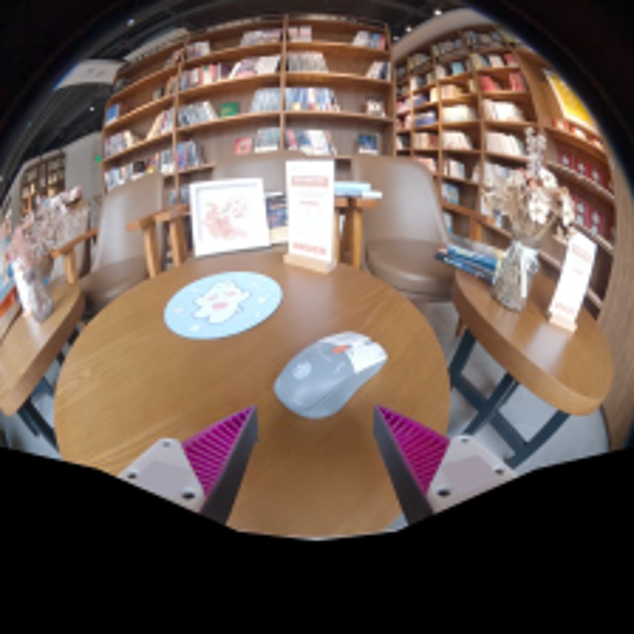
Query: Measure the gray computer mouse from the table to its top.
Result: About 3.6cm.
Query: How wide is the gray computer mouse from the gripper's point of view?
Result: About 6.4cm.
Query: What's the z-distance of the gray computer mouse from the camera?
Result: About 22.1cm.
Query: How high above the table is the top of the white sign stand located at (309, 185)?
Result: About 20.2cm.
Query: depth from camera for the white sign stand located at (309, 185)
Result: About 41.1cm.
